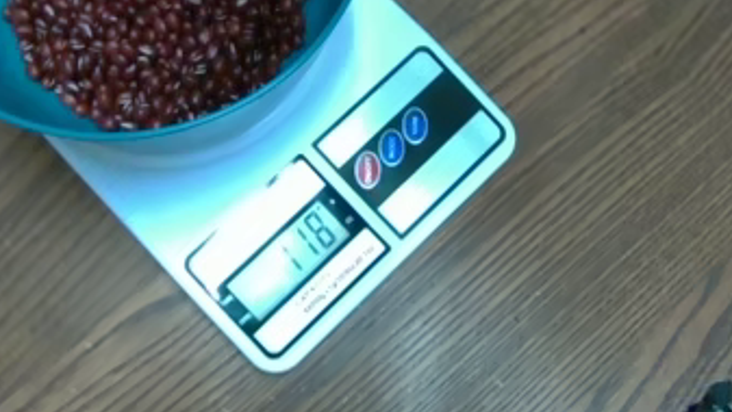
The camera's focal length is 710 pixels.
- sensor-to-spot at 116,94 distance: 271 millimeters.
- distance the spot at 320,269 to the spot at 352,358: 43 millimeters.
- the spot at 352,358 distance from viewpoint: 305 millimeters.
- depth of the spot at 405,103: 308 millimeters.
